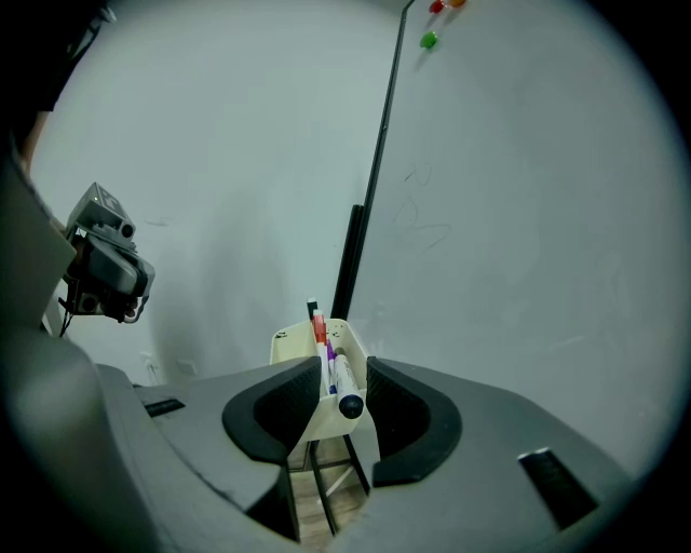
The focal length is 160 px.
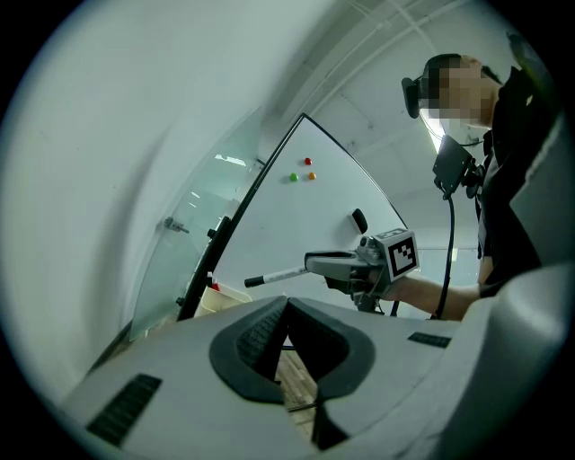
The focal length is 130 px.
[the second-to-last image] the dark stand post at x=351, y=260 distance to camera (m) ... 0.232
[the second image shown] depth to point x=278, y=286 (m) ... 0.385
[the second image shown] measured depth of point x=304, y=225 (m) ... 0.440
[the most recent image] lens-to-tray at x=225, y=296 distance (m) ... 0.275
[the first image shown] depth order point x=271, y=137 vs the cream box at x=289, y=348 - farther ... point x=271, y=137
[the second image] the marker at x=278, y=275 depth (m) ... 0.231
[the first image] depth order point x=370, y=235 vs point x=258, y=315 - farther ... point x=258, y=315
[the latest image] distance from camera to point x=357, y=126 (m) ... 1.824
